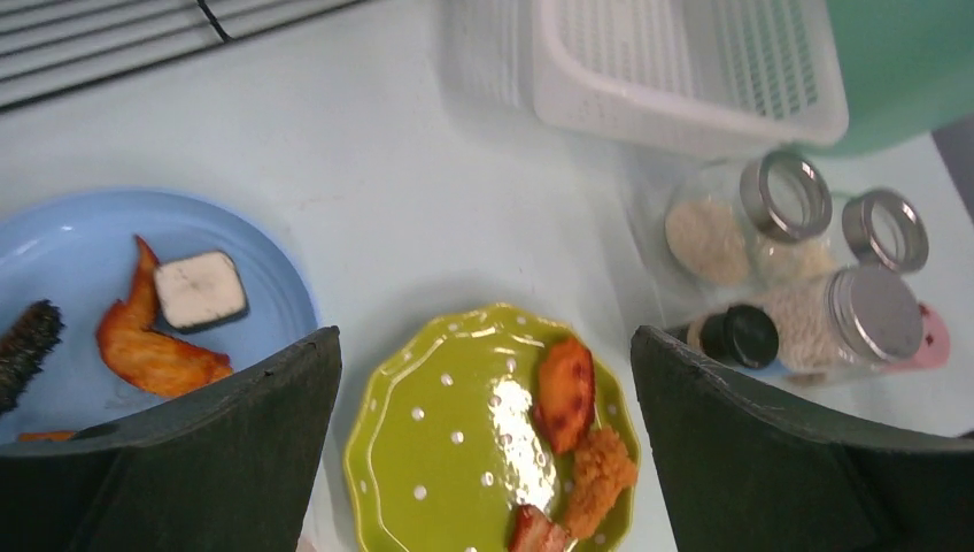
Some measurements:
Turned upside down by a half turn, would the image show the metal jar lid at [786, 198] in its left half?
A. yes
B. no
Answer:
A
Where would you grab the bottle at [732, 334], its right or left side, to pull it in toward the middle of the image?
A. right
B. left
Answer:
B
Suppose a hand presses on the camera-view right side of the metal jar lid and shoves it sideways; will the metal jar lid go away from the gripper or toward the gripper?
A. away from the gripper
B. toward the gripper
Answer:
B
